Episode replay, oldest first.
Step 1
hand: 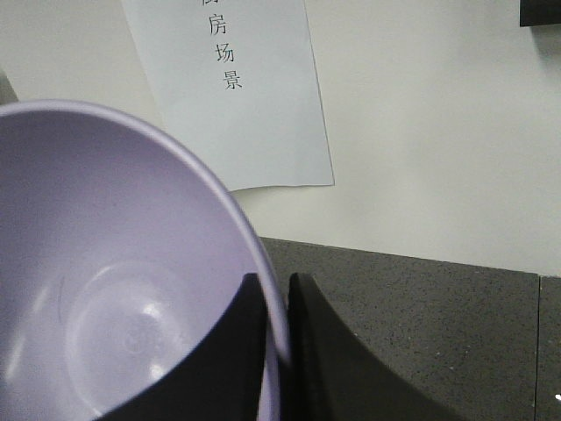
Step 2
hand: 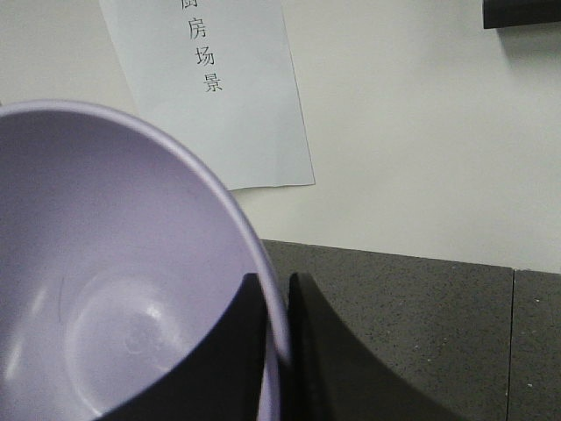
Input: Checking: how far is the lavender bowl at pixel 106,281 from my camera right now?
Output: about 16.3 cm
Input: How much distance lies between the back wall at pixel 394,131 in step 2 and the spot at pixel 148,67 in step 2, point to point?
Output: about 35.8 cm
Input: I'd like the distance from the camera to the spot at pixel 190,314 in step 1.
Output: about 15.4 cm
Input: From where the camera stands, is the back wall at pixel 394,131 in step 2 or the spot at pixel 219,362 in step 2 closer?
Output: the spot at pixel 219,362 in step 2
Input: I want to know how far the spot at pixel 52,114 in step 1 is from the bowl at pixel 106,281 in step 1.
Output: about 6.7 cm
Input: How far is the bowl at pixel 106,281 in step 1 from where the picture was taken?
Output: about 16.3 cm
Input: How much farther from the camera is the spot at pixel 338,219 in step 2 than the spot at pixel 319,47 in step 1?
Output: 13.5 cm
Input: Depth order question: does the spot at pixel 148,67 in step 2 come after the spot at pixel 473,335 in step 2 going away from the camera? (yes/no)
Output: yes
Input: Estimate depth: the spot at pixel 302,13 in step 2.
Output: about 48.0 cm
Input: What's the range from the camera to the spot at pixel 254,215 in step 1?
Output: about 72.0 cm
